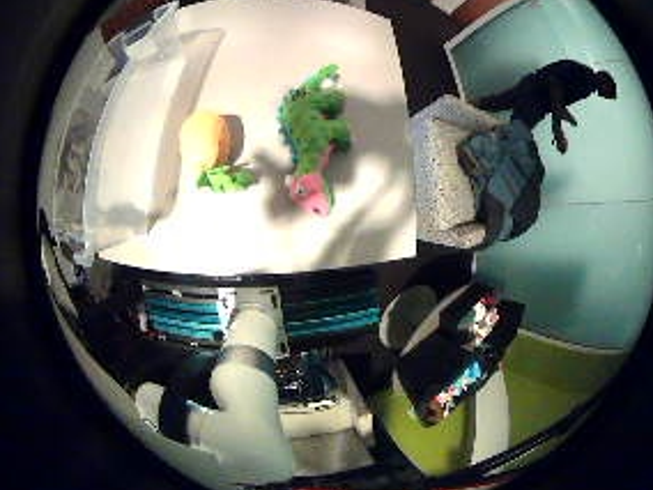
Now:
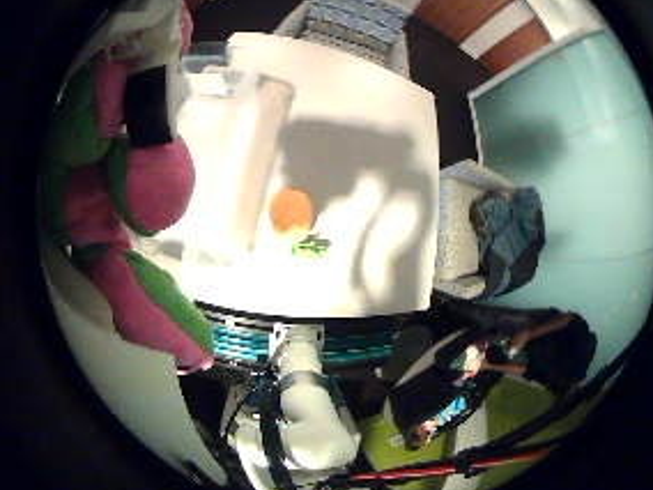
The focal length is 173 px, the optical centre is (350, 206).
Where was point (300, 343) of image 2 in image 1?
[250, 312]
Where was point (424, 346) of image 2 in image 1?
[426, 307]
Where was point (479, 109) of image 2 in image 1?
[457, 59]
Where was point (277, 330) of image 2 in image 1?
[222, 296]
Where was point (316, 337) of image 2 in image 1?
[270, 303]
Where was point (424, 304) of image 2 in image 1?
[407, 251]
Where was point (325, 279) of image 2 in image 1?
[260, 222]
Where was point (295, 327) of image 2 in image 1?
[242, 292]
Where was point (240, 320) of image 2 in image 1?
[186, 290]
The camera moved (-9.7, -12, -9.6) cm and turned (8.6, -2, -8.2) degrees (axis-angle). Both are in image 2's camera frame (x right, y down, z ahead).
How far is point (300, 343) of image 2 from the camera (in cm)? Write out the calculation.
In image 1: (250, 312)
Lens distortion: too large to triangulate
Depth ~ 35.1 cm
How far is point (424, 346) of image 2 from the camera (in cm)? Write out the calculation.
In image 1: (426, 307)
Lens distortion: too large to triangulate
Depth ~ 127.8 cm
